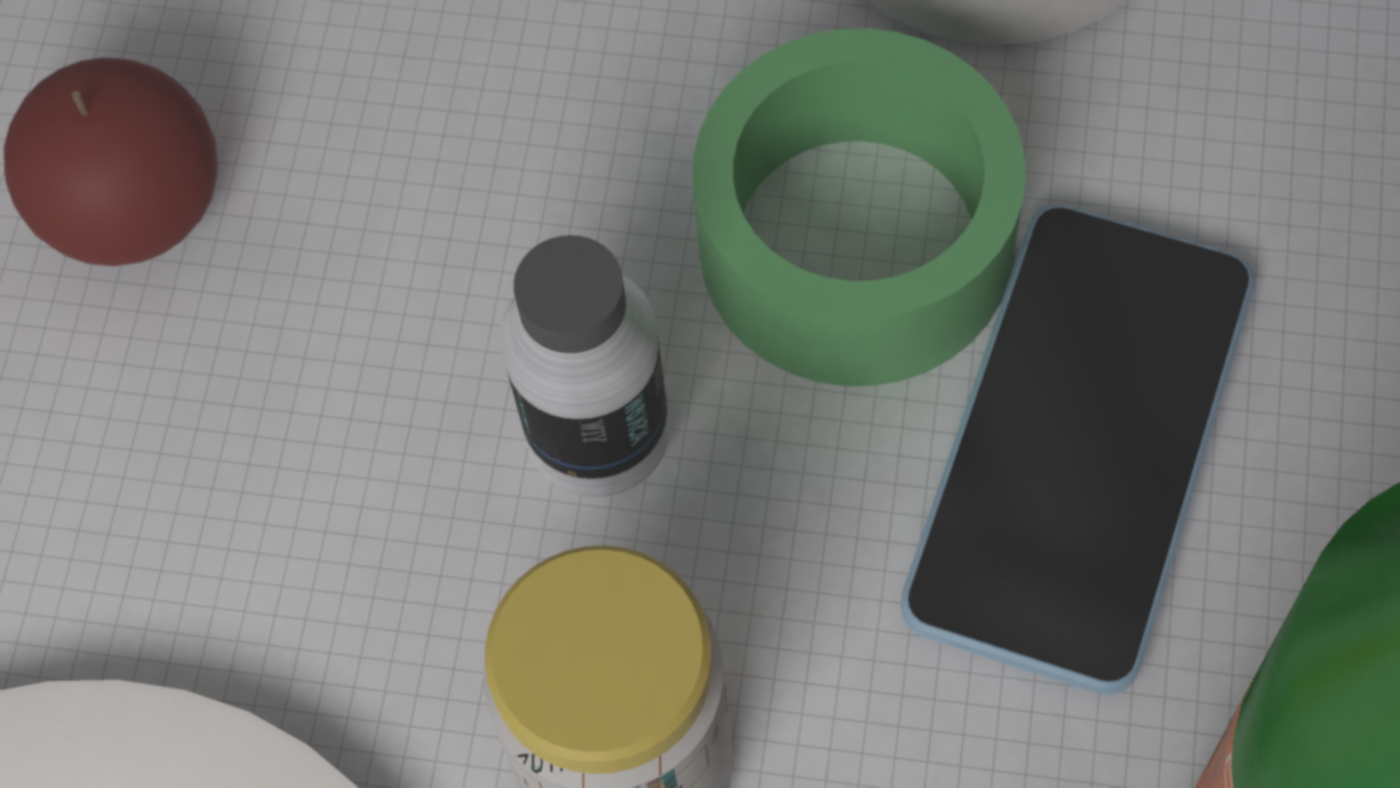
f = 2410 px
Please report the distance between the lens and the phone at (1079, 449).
0.729 m
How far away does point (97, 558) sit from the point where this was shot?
0.737 m
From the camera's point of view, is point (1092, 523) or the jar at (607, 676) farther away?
point (1092, 523)
